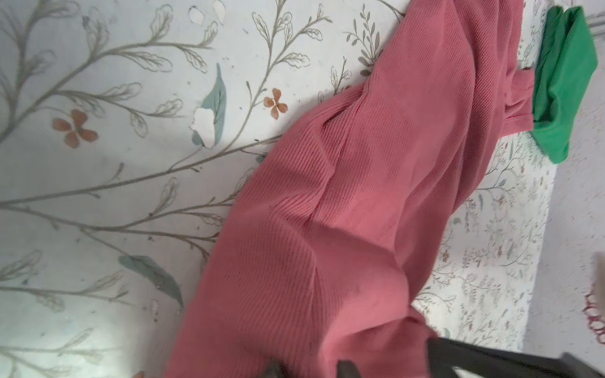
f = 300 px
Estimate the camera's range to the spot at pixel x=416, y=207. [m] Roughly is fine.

~0.24 m

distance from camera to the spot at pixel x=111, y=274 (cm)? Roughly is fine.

~12 cm

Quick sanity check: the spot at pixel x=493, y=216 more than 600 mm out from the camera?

nope

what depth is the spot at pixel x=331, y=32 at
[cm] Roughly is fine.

~18 cm

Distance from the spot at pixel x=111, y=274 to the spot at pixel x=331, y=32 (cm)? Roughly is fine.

~16 cm

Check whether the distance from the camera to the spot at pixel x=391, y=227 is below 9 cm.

nope

